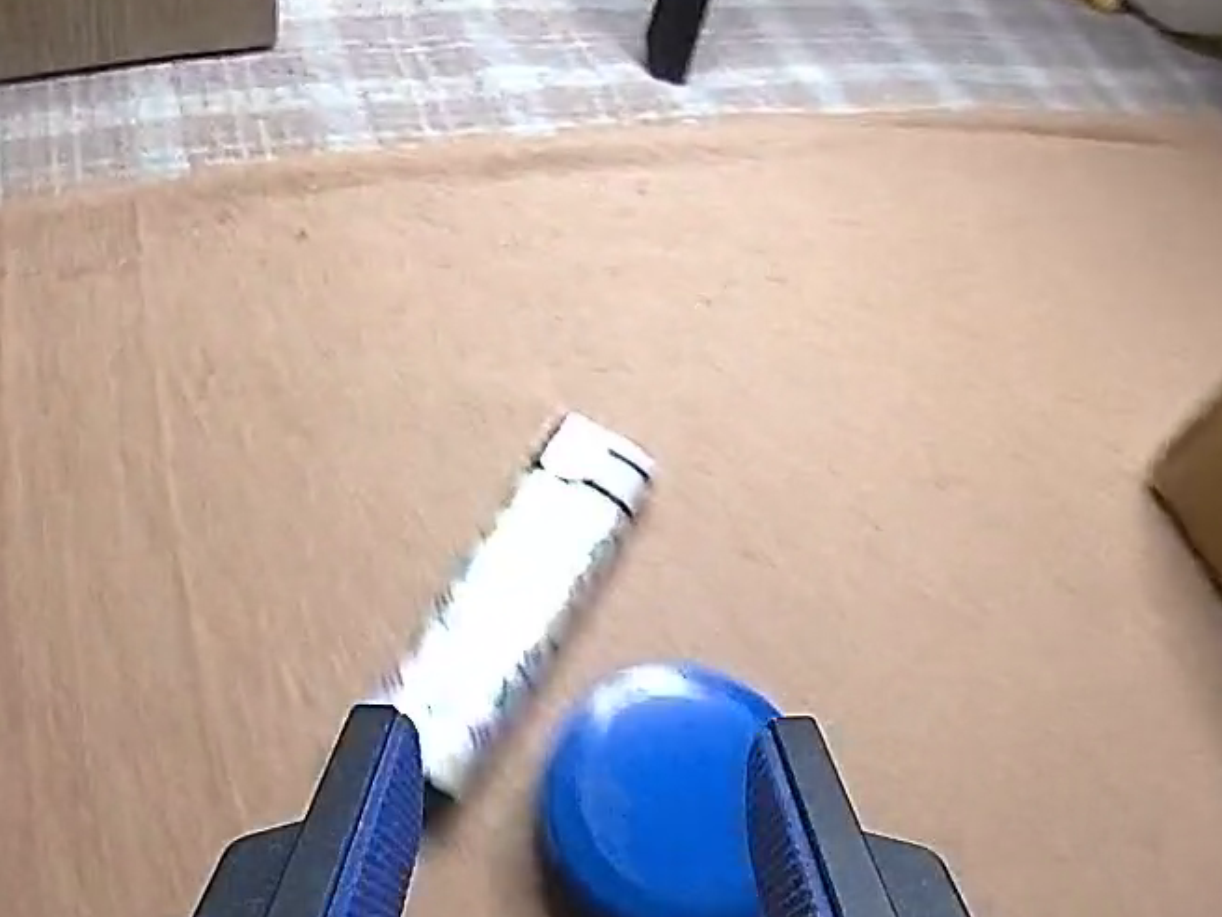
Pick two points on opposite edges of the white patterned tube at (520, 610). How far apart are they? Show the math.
Actual span ≈ 2.5 cm
Edges: (457, 570), (565, 639)
Apparent span = √((565 - 457)² + (639 - 570)²) = 128 px
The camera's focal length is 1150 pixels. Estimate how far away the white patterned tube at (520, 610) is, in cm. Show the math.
Depth = focal length · actual span / apparent span = 1150 · 2.5 / 128 = 22.5 cm
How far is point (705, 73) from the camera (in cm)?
35.6
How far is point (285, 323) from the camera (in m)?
0.265
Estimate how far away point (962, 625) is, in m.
0.256
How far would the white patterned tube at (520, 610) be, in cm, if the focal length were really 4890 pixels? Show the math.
Depth = focal length · actual span / apparent span = 4890 · 2.5 / 128 = 95.5 cm
